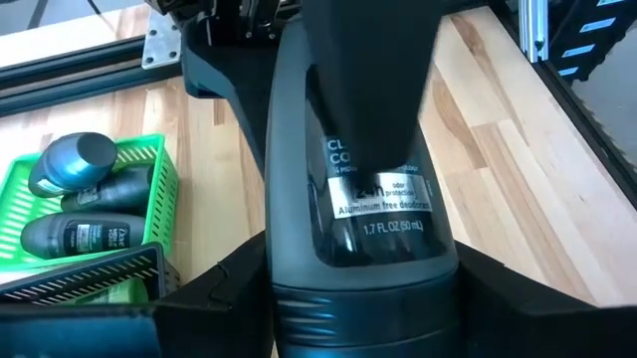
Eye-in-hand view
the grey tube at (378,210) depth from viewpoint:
6.8 cm
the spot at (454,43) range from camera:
38.4 cm
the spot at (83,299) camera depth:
26.1 cm
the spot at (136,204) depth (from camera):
29.6 cm
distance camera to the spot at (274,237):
7.3 cm
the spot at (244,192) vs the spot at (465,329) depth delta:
25.0 cm
